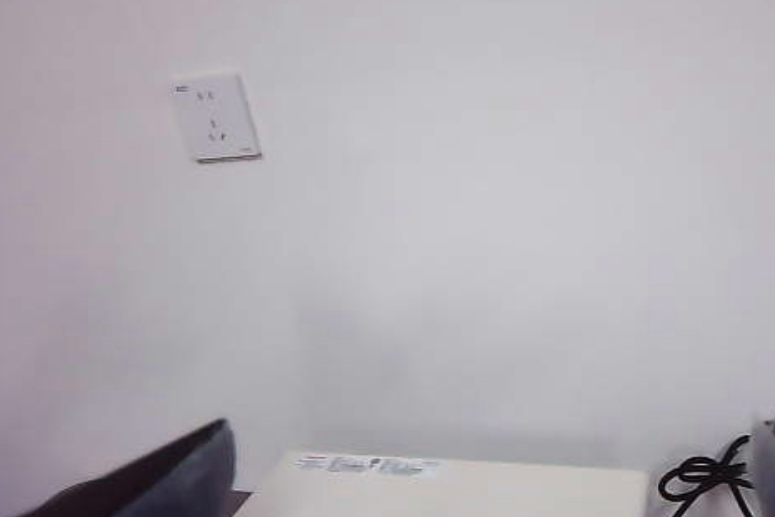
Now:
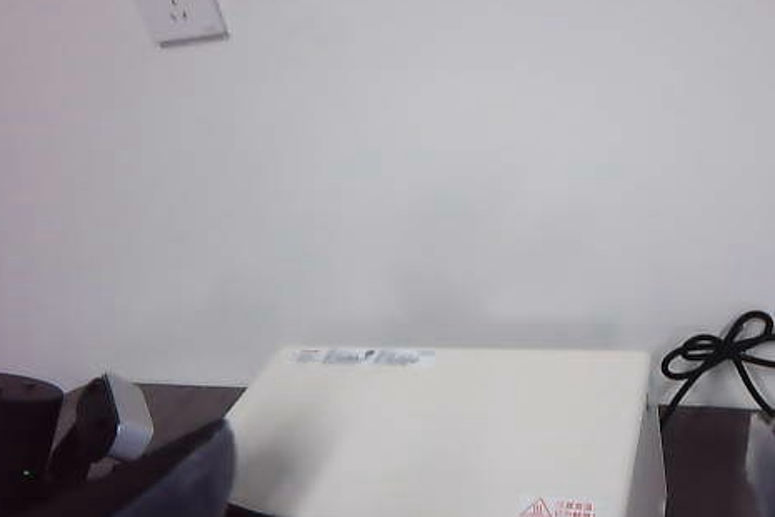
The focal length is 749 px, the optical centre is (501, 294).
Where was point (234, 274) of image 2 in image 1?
[242, 377]
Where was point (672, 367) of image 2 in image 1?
[669, 488]
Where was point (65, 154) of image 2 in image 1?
[93, 256]
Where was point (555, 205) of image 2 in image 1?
[559, 324]
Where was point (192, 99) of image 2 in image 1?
[221, 211]
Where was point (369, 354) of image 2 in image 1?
[374, 462]
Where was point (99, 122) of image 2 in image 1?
[129, 228]
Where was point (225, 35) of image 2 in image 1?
[260, 156]
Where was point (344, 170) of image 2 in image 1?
[358, 283]
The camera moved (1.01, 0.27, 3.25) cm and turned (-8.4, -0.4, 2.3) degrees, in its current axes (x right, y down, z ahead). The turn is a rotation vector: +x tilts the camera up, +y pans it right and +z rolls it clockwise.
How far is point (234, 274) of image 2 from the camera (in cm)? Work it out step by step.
Match in image 1: (242, 377)
Lens distortion: small
With the camera's turn undone = (242, 377) rotated by (8.4, 0.4, -2.3) degrees = (251, 277)
Parallax in x = 251 - 234 = 17 px
Pixels from centre = 251 - 501 = -250 px
Depth = (focal length · move right - pixels from centre · move ahead) / parallax = (749 · 1.01 - (-250) · 3.25) / 17 = (756.49 - (-812.5)) / 17 = 1568.99 / 17 = 92.3 cm
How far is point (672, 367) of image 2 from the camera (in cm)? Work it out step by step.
Match in image 1: (669, 488)
Lens distortion: small
With the camera's turn undone = (669, 488) rotated by (8.4, 0.4, -2.3) degrees = (675, 368)
Parallax in x = 675 - 672 = 3 px, too small to triangulate
Depth ≈ 81.1 cm
